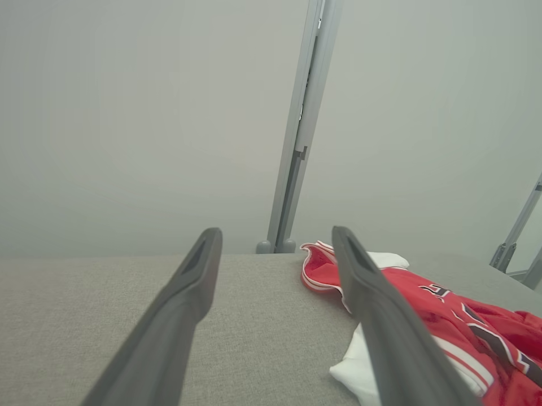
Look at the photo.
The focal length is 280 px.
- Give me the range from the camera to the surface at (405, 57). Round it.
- 0.66 meters.
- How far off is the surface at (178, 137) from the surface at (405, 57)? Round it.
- 0.56 meters.
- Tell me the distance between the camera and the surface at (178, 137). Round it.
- 0.58 meters.
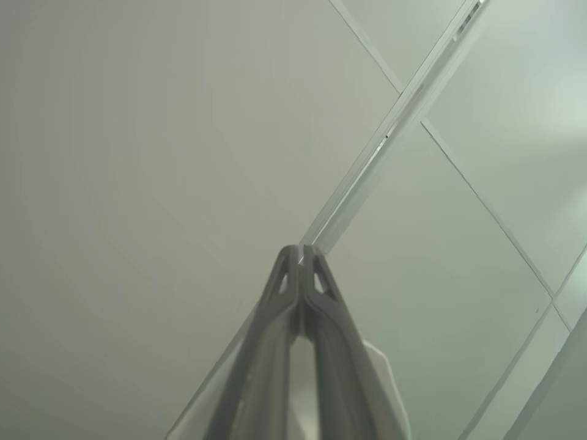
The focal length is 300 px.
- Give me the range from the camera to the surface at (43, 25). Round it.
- 0.38 meters.
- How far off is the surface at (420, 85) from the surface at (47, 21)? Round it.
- 0.60 meters.
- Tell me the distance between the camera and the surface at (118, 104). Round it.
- 0.43 meters.
